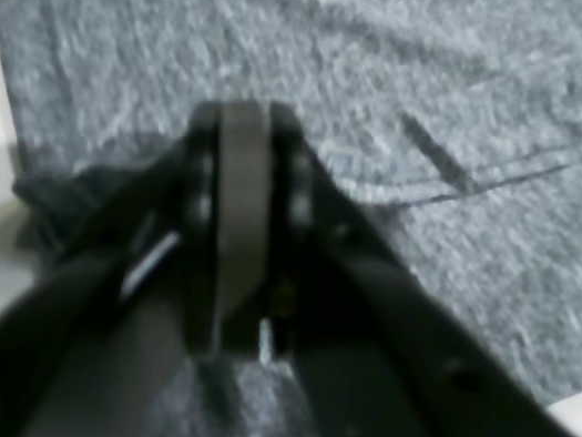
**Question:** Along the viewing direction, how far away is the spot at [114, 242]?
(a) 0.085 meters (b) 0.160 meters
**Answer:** a

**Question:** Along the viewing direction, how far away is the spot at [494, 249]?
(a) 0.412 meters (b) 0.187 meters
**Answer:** b

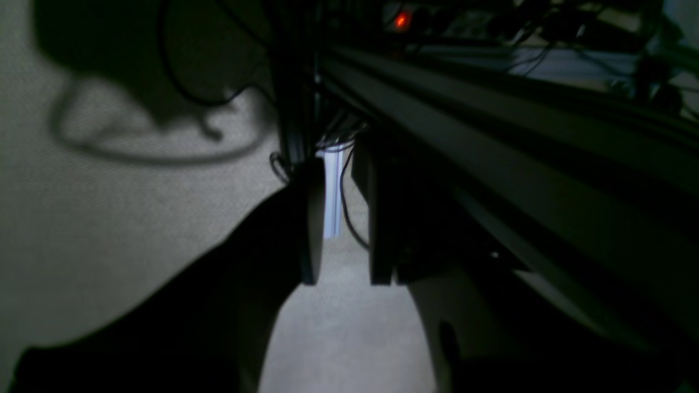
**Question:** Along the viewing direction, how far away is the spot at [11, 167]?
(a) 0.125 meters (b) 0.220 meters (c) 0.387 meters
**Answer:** c

